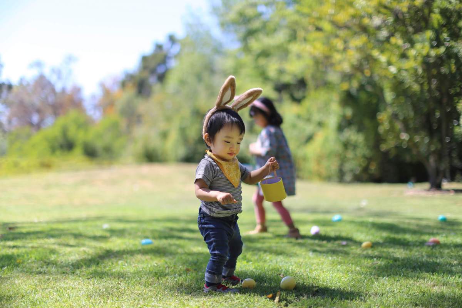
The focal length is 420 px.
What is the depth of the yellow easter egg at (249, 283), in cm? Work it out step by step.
Edges: (241, 283), (256, 283)
True size ≈ 10.9 cm
Size in the image = 256 - 241 = 15 px
Distance from the camera = focal length * true size / size in the image = 420 * 10.9 / 15 = 305.2 cm
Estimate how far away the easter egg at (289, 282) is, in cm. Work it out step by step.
Edges: (280, 283), (295, 283)
True size ≈ 11.3 cm
Size in the image = 295 - 280 = 15 px
Distance from the camera = focal length * true size / size in the image = 420 * 11.3 / 15 = 316.4 cm
